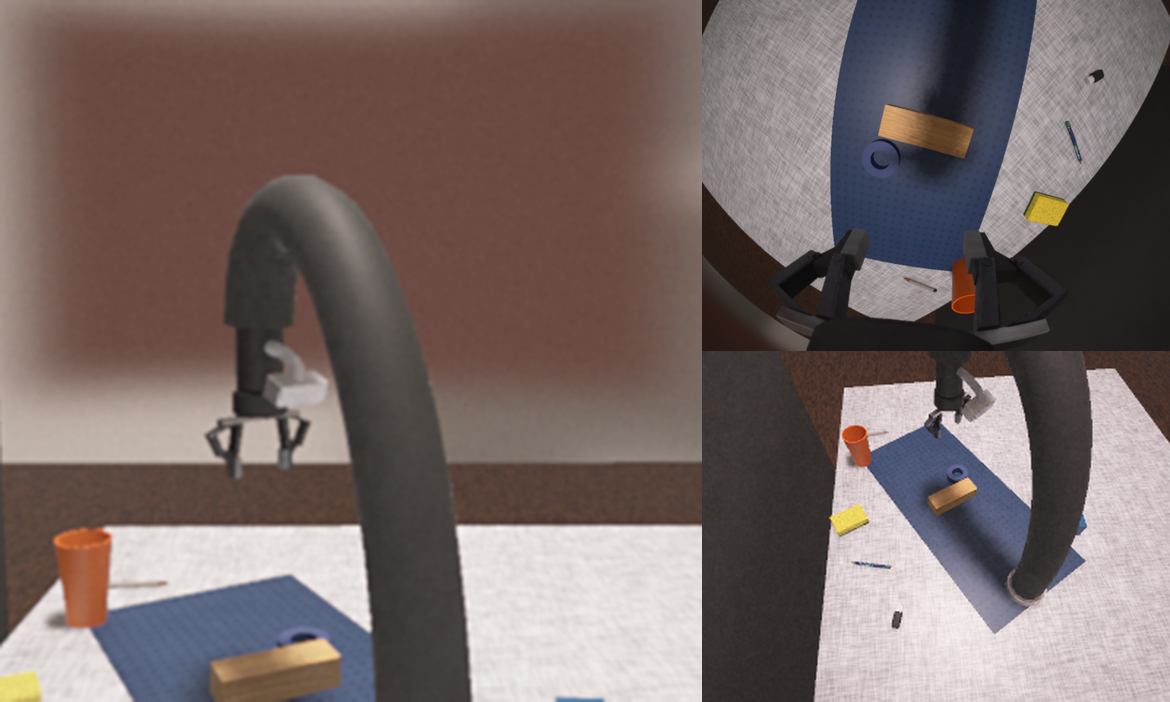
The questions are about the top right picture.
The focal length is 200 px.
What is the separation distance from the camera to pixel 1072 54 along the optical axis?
0.262 metres

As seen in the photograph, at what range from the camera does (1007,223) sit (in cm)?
38.1

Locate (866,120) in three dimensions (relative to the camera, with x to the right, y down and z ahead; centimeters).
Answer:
(-11.2, -8.9, 30.1)

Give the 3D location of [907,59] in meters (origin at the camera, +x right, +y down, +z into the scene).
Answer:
(-0.043, -0.176, 0.269)

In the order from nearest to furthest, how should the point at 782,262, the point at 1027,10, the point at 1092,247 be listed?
the point at 1027,10 < the point at 1092,247 < the point at 782,262

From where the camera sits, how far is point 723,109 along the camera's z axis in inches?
10.41

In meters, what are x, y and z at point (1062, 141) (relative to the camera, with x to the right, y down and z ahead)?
(0.237, -0.064, 0.322)

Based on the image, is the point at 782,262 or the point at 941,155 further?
the point at 782,262

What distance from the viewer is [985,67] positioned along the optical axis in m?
0.276

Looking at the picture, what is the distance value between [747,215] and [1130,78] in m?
1.029

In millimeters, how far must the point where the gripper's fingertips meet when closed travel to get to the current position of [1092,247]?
543

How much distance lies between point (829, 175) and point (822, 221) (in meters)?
0.115

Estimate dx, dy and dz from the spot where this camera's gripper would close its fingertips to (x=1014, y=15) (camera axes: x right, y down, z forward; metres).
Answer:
(0.141, -0.300, 0.135)

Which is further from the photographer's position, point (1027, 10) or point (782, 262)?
point (782, 262)

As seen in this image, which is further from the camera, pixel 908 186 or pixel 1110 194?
pixel 1110 194

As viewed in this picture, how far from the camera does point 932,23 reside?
24.8cm

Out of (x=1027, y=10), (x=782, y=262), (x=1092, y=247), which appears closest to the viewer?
(x=1027, y=10)

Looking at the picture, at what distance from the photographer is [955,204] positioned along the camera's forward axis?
35.9 centimetres

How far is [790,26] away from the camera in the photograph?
0.227 metres

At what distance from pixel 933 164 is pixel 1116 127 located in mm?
418

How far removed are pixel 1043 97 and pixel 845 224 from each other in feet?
1.457

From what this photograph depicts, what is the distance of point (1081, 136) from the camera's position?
31.9cm

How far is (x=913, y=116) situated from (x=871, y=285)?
16.78 inches

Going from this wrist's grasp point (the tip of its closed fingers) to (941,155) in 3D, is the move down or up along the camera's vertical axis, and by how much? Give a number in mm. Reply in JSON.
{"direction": "up", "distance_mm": 67}

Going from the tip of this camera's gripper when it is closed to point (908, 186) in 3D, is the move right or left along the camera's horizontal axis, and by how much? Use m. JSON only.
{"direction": "left", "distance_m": 0.036}

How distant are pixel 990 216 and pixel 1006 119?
186 mm

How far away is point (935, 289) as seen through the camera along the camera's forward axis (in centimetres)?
44.2
